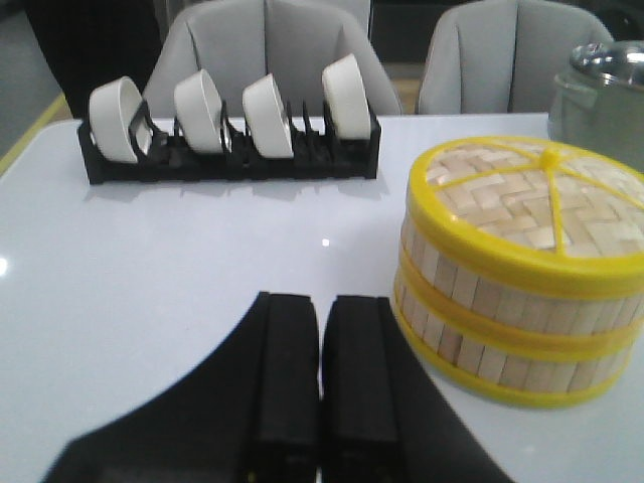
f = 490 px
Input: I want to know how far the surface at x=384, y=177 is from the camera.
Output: 72.8 cm
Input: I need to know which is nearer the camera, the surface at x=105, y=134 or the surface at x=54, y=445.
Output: the surface at x=54, y=445
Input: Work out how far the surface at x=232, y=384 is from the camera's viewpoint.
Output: 8.0 cm
